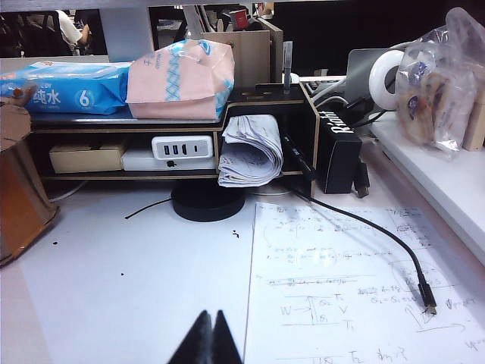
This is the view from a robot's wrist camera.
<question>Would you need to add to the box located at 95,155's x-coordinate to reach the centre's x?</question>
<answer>yes</answer>
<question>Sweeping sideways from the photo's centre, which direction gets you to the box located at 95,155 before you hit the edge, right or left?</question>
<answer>left</answer>
